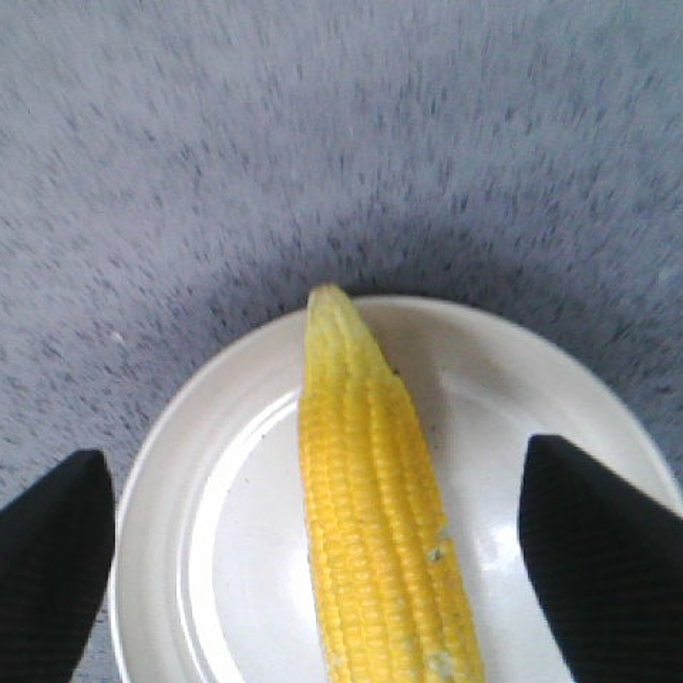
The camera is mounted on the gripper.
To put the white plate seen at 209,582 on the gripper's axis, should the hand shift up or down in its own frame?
down
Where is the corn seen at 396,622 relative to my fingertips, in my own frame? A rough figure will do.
26 mm right, 88 mm down, 58 mm forward
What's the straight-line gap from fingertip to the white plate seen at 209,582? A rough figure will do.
160 mm
